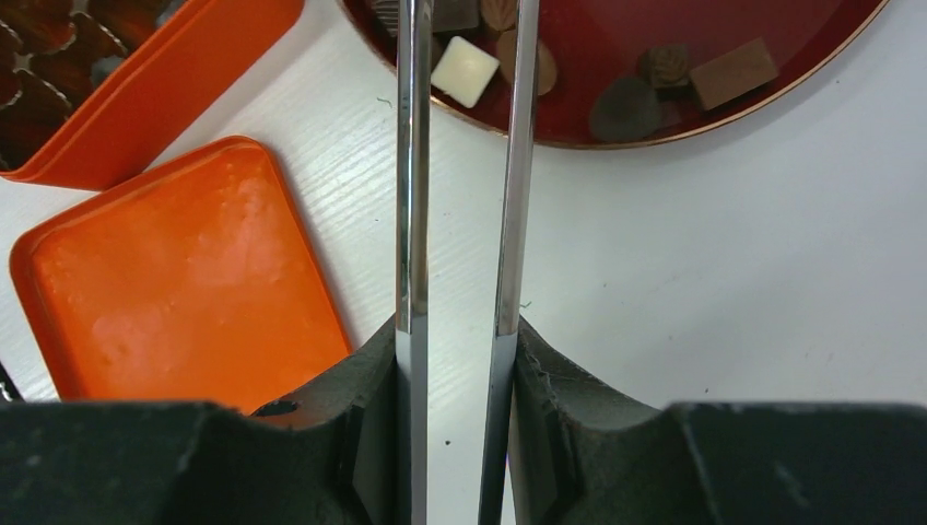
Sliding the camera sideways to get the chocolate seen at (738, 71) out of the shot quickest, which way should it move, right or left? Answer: left
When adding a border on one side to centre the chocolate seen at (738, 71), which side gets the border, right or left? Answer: right
